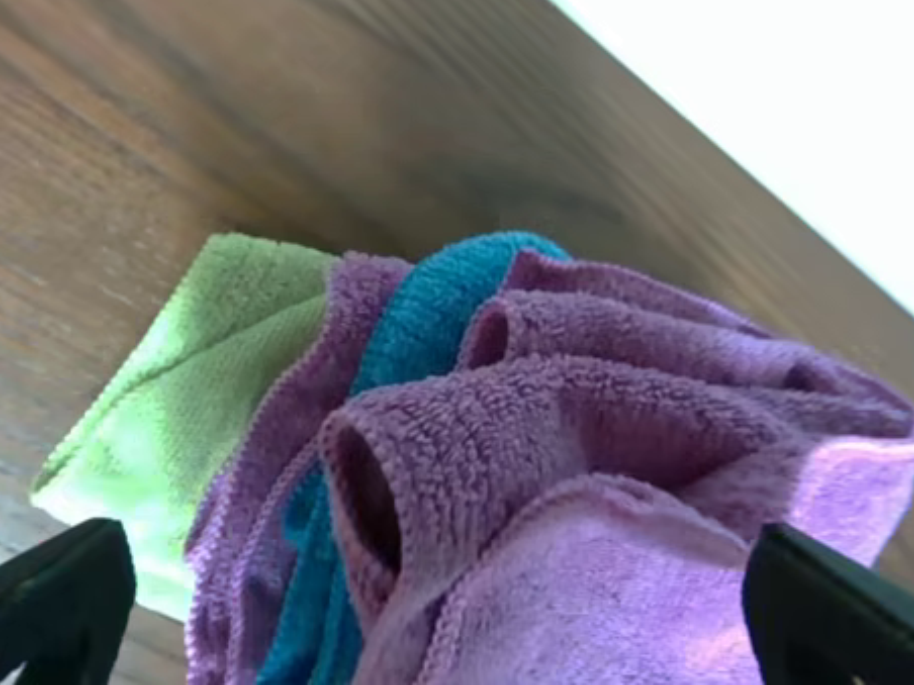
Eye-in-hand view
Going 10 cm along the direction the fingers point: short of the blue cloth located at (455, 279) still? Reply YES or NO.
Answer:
NO.
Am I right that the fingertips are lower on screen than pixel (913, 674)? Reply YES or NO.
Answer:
NO.
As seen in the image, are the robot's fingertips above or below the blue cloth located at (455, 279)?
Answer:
Below.
